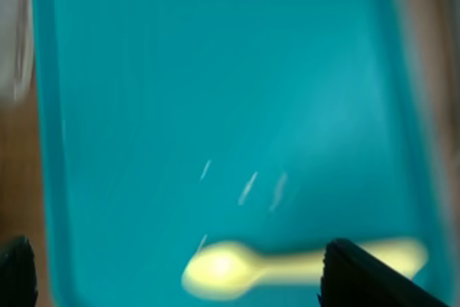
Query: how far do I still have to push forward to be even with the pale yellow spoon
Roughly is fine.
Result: 16 cm.
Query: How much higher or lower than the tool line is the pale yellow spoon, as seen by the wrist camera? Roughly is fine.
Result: Down by 17 cm.
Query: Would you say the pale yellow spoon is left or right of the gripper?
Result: Right.
